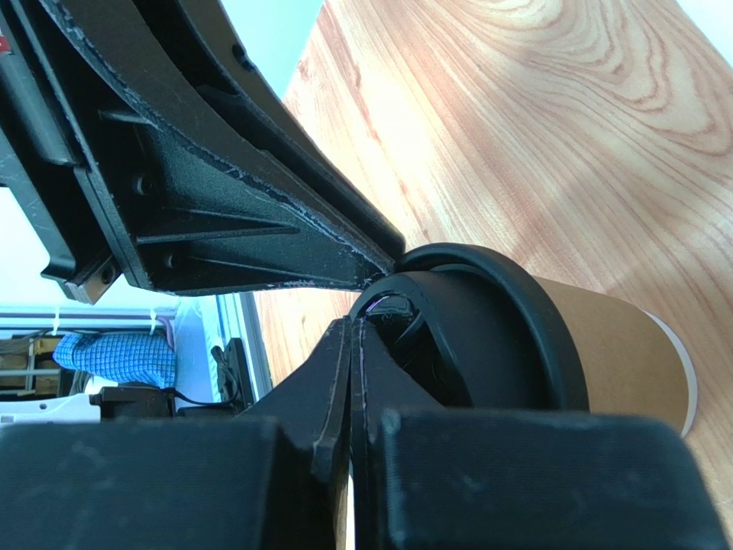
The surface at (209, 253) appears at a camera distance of 16.3 cm.
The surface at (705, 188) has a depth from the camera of 17.0 cm.
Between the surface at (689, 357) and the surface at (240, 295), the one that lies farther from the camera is the surface at (240, 295).
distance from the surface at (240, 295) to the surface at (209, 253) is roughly 41.5 cm
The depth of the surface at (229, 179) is 13.8 cm.
